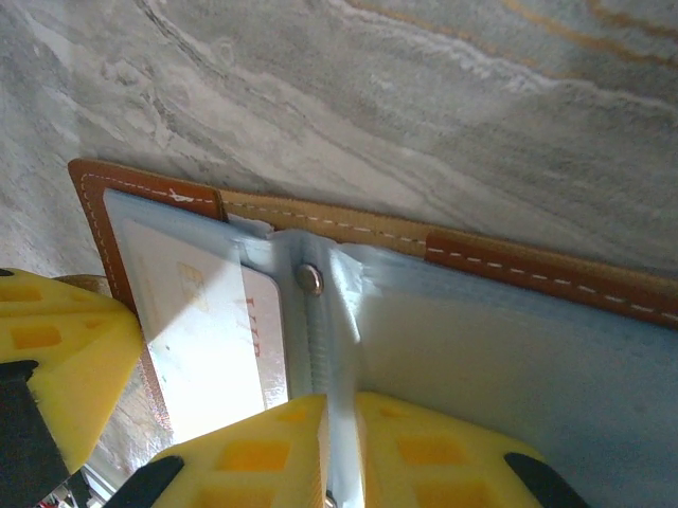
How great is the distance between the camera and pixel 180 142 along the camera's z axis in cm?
9.2

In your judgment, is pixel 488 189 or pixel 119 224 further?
pixel 119 224

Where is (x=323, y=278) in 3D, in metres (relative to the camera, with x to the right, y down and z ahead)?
(-0.003, 0.005, 0.082)

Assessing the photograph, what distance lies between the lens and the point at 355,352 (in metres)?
0.09

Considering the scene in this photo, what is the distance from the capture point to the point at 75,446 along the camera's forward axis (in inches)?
4.09

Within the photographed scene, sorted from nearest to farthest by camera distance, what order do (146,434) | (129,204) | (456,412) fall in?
(456,412) → (129,204) → (146,434)

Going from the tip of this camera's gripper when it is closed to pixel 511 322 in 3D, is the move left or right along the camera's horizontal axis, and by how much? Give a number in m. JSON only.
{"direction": "right", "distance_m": 0.026}

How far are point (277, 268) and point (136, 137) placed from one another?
0.05 metres

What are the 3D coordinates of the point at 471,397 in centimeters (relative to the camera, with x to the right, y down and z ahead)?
(2.4, 2.6, 7.5)

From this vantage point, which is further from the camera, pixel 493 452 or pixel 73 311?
pixel 73 311

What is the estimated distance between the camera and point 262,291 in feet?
0.28

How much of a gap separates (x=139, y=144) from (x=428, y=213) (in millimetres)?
74

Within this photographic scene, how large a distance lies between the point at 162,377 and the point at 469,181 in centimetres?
11.7

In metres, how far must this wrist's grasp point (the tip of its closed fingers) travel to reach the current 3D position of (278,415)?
0.02

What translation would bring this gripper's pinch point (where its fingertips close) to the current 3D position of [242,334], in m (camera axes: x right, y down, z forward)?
(-0.024, -0.017, 0.002)

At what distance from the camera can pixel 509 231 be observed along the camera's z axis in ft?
0.20

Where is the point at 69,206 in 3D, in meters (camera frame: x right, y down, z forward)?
(-0.088, -0.015, 0.133)

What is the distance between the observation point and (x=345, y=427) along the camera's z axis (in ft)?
0.32

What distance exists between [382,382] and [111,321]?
82 millimetres

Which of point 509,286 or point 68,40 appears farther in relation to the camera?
point 68,40

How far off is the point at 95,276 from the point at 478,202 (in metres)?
0.13

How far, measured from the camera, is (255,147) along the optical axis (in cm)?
8.1

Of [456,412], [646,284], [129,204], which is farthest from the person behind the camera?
[129,204]

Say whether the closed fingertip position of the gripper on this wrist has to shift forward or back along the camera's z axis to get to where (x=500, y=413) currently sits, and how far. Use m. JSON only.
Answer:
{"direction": "back", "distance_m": 0.020}

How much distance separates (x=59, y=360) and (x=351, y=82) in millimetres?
92

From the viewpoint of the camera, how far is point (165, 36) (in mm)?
81

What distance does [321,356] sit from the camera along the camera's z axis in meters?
0.09
